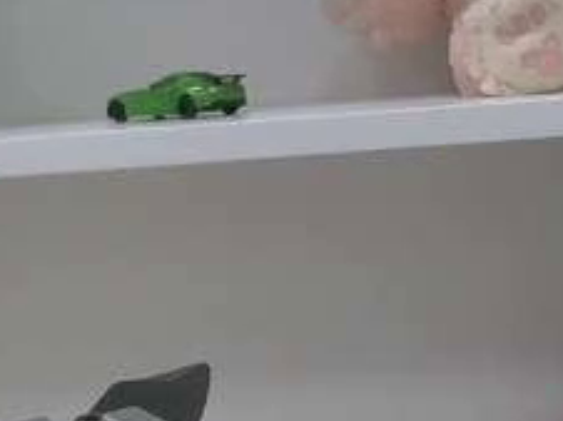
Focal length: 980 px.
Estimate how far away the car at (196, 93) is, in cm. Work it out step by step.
Physical size: about 7.8 cm
Endpoints: (109, 101), (246, 90)
Size in the image = sqrt((246 - 109)^2 + (101 - 90)^2) = 137 px
Depth = focal length * physical size / size in the image = 980 * 7.8 / 137 = 55.8 cm
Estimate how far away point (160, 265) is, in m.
0.702
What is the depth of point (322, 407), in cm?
71.1
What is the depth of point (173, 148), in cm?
45.2
